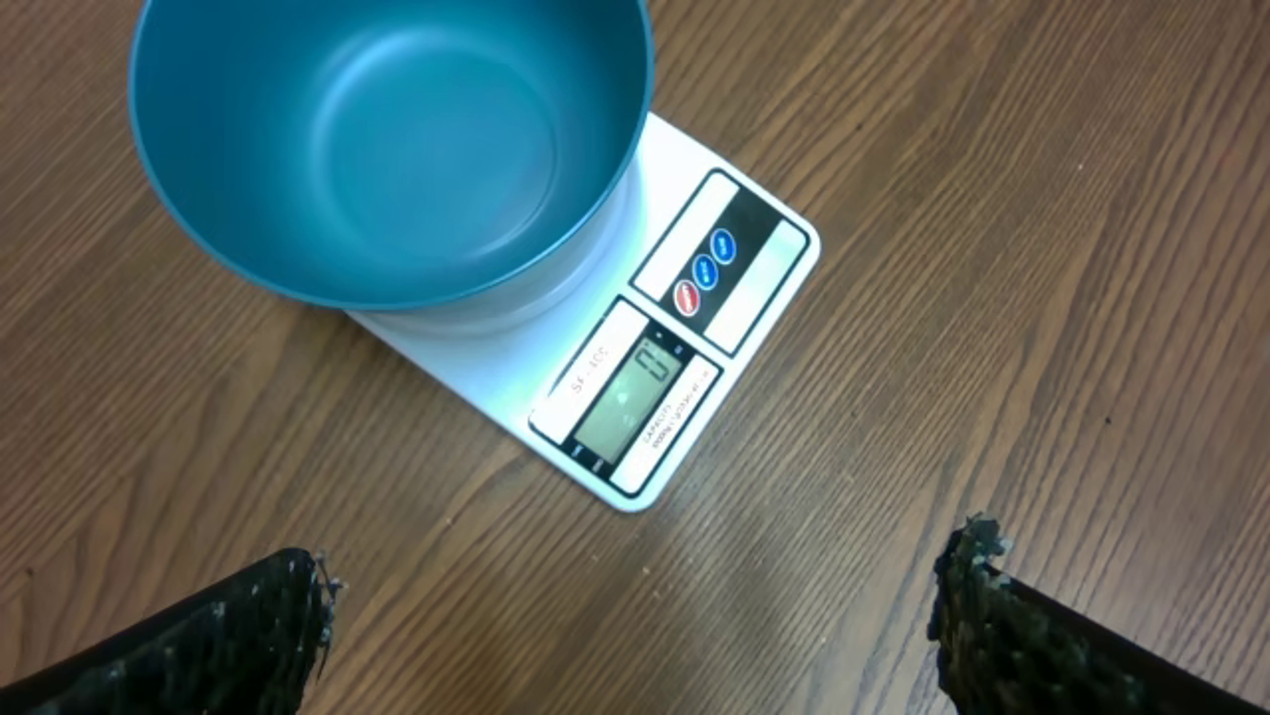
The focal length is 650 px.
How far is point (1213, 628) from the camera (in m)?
0.275
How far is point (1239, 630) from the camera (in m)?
0.275
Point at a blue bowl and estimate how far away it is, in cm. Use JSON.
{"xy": [385, 140], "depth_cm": 26.7}
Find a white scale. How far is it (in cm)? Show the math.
Position in the image: (598, 350)
Opposite edges: (495, 419), (695, 143)
Apparent size = √((695 − 495)² + (419 − 143)²) = 341 px
Real size ≈ 15.0 cm
Distance from the camera = focal length × real size / apparent size = 650 × 15.0 / 341 = 28.6 cm
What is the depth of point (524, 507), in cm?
27.9
